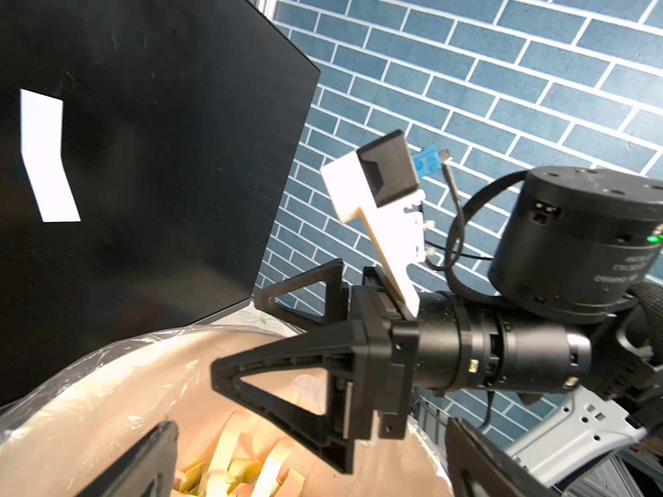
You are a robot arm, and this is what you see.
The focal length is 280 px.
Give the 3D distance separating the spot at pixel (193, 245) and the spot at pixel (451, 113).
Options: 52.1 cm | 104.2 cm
52.1 cm

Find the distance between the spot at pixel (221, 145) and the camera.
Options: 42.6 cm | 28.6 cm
28.6 cm

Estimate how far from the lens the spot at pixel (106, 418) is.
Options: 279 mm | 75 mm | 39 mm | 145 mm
145 mm

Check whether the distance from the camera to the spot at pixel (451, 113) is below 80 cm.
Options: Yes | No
Yes

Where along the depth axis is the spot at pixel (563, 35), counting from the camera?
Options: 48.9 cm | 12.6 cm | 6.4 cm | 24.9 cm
48.9 cm

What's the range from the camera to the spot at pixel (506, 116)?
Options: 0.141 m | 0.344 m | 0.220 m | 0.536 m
0.536 m

